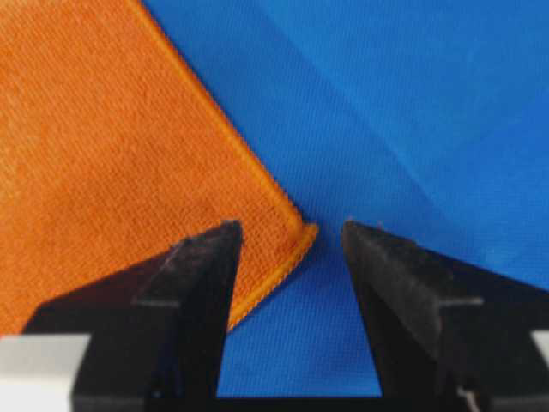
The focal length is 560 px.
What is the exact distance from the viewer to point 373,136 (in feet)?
0.641

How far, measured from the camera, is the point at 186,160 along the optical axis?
199 millimetres

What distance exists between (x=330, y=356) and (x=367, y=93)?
92mm

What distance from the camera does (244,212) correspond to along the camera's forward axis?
0.194m

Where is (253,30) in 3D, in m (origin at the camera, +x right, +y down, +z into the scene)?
(-0.006, -0.067, 0.205)

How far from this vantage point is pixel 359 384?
0.185 metres

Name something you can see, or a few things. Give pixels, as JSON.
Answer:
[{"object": "towel", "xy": [111, 145]}]

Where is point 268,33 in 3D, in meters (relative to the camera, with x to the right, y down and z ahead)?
(-0.001, -0.066, 0.204)

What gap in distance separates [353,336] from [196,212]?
68 mm

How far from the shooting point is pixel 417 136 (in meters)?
0.193

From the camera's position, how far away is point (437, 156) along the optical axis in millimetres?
191

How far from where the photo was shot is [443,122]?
0.627 feet

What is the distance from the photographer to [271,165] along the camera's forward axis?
0.197 metres

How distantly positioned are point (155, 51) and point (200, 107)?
2.8cm
